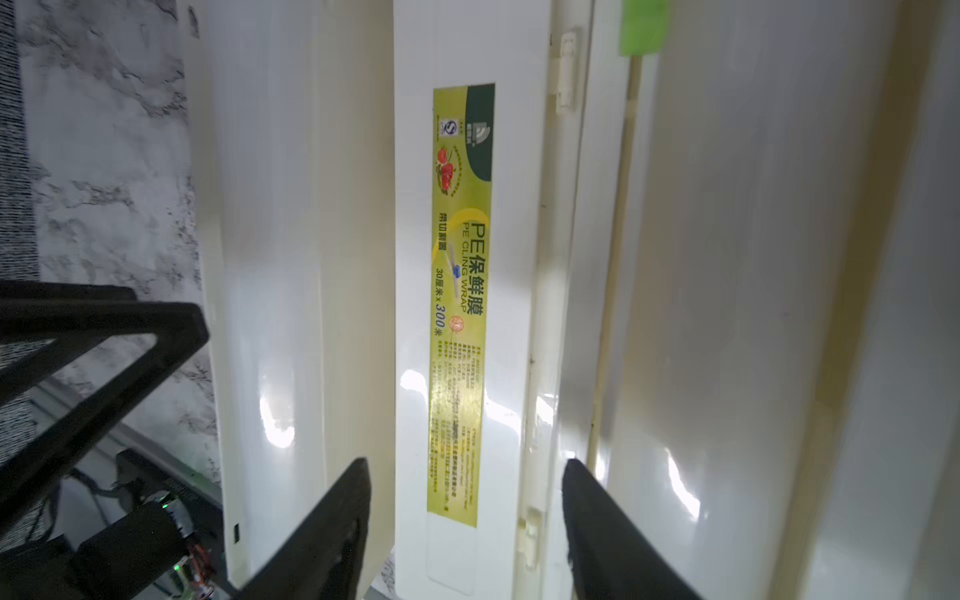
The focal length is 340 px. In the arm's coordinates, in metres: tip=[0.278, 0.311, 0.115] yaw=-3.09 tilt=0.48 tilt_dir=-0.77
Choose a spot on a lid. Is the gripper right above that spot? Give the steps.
Lid: pixel (463, 290)
Spot straight below the gripper: (504, 423)
Gap right in the image ~ -0.016 m
Gap up in the image ~ 0.048 m
Image right, in the arm's axes = (cos(yaw), sin(yaw)) = (cos(-3.09), sin(-3.09)) = (-0.999, -0.052)
Image up, in the arm's axes = (-sin(yaw), cos(yaw)) = (0.052, -0.999)
Move = gap right * image right + gap up * image up = -0.016 * (-0.999, -0.052) + 0.048 * (0.052, -0.999) = (0.018, -0.047) m
Target = tip + move = (0.278, 0.311) + (0.018, -0.047) = (0.296, 0.264) m
Distance to move = sqrt(0.018**2 + (-0.047)**2) = 0.050 m
Lined up (within 0.02 m)? 0.050 >= 0.02, so no
